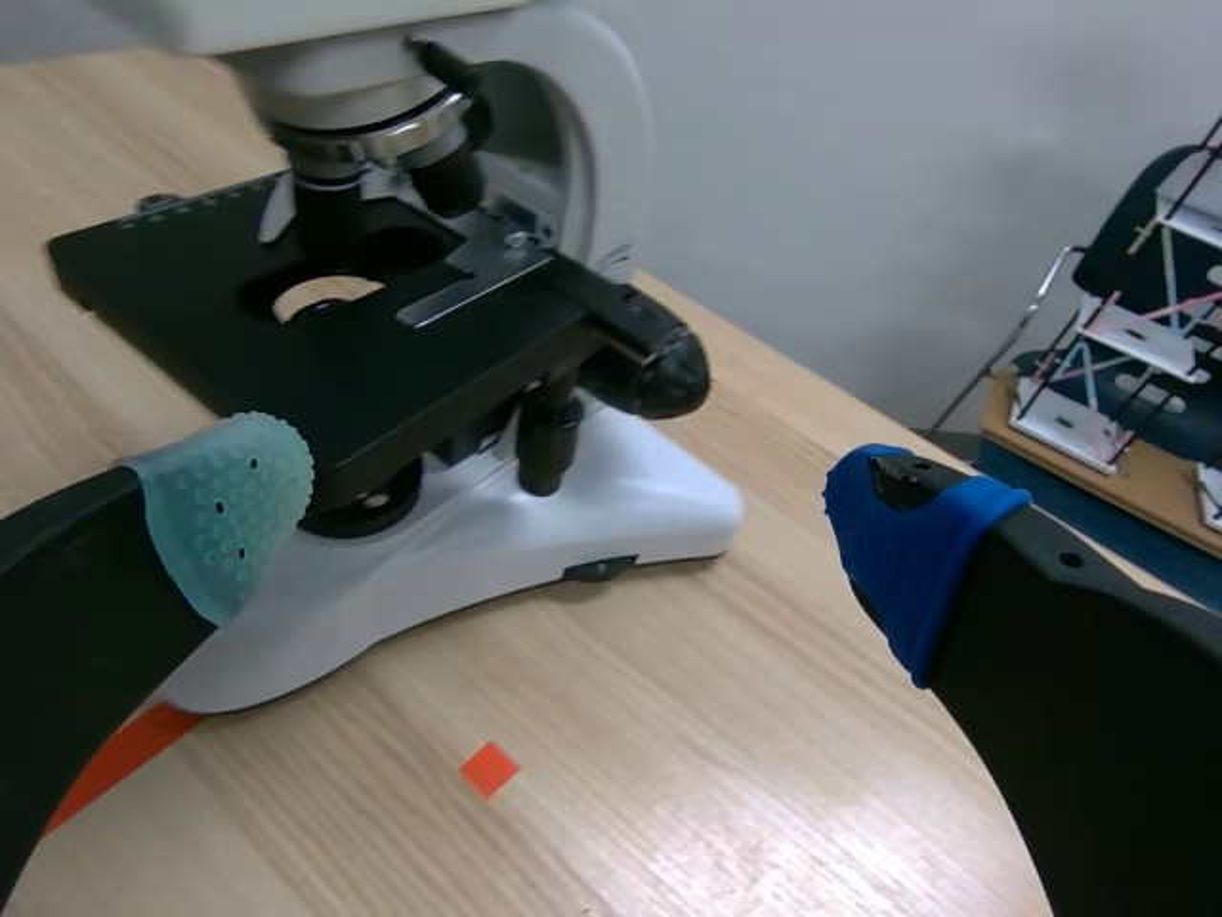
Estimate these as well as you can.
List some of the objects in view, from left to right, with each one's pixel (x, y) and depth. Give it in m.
1. orange tape strip: [138, 742], 0.315 m
2. white and black microscope: [432, 289], 0.264 m
3. orange square sticker: [489, 768], 0.340 m
4. dark chair: [1127, 253], 1.102 m

